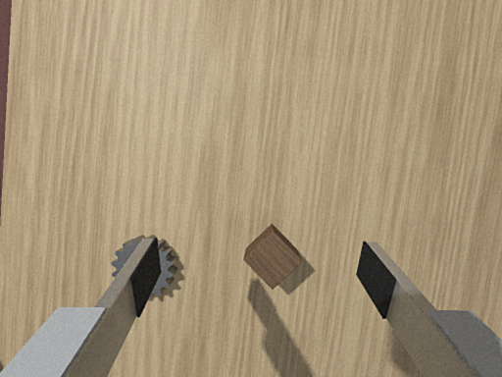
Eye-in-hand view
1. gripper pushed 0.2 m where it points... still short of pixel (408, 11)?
No
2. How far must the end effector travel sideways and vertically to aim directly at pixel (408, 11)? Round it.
0.14 m to the right; 0.15 m up
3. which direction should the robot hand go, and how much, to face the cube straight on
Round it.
0.01 m to the right; 0.04 m down
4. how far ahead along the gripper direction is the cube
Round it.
0.06 m
